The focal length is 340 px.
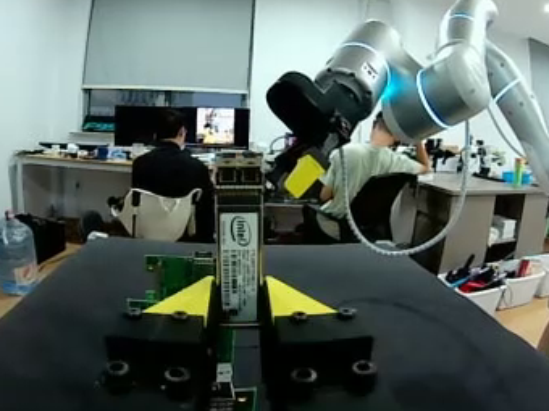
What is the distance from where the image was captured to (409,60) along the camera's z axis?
477mm

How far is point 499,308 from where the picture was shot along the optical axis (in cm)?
173.3

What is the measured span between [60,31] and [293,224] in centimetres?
290.7

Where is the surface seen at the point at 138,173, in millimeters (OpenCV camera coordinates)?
(-808, -178, 1900)

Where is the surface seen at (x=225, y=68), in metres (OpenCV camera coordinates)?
(-0.438, -1.244, 2.888)

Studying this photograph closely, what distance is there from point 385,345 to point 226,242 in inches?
14.09

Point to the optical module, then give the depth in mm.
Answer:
(239, 236), 118 mm

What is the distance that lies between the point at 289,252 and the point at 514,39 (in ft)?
14.41

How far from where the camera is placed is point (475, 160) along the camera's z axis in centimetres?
274.7

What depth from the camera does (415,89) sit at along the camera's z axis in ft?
1.48

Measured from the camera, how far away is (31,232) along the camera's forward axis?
1.55 m

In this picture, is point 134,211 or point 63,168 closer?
point 134,211

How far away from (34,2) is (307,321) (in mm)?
3256

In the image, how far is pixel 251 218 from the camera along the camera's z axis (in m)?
0.12

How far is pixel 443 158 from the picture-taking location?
7.043 feet

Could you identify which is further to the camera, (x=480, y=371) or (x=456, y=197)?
(x=456, y=197)

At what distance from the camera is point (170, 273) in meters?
0.25

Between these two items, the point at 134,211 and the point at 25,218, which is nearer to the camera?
the point at 134,211
